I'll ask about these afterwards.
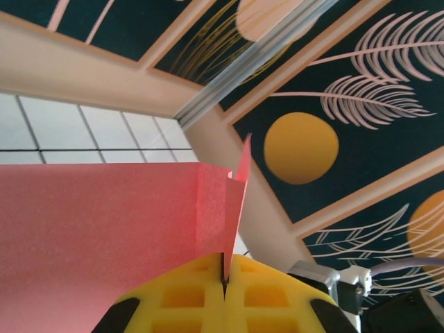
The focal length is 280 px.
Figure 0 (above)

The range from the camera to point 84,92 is 50.7 centimetres.
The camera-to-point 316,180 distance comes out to 66.6 centimetres.
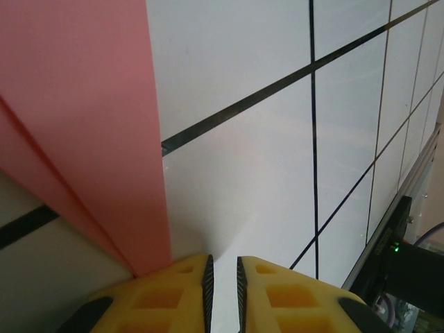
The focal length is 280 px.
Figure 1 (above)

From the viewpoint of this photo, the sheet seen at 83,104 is 5.6 centimetres away.
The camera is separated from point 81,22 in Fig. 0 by 38.8 centimetres.
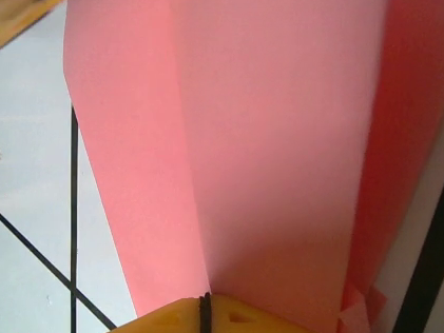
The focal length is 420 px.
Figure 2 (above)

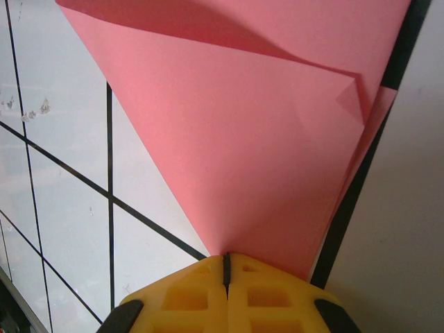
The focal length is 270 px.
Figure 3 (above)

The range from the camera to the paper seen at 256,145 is 7.6 centimetres.
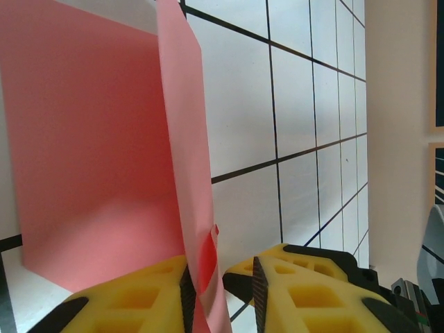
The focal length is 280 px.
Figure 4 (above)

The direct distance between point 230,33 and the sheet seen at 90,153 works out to 12.7 centimetres.
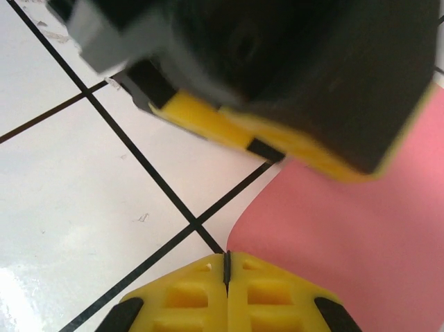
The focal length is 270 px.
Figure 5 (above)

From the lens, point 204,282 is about 7.2 centimetres away.
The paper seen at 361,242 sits 13.7 centimetres from the camera.
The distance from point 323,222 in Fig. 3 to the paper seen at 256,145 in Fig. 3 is 2.7 centimetres.
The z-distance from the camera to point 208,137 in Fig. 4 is 16.8 centimetres.
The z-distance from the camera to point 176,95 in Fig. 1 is 7.2 centimetres.
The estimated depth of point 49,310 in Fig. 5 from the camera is 11.5 centimetres.
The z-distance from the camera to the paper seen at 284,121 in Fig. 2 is 7.0 centimetres.
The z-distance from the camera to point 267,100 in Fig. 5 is 4.5 centimetres.
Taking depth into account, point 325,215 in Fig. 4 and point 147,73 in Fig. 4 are 29.3 centimetres apart.
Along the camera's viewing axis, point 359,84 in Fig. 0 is 61.4 centimetres out.
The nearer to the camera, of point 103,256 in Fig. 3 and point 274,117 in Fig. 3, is point 274,117 in Fig. 3.
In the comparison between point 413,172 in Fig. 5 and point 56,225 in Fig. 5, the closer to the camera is point 56,225 in Fig. 5.
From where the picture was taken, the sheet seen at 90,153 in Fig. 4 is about 11.2 centimetres away.
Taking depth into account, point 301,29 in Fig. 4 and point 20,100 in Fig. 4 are 26.9 centimetres apart.
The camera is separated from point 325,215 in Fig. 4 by 34.8 centimetres.
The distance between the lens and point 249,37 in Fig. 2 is 7.1 centimetres.
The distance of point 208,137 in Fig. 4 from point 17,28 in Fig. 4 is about 10.2 centimetres.
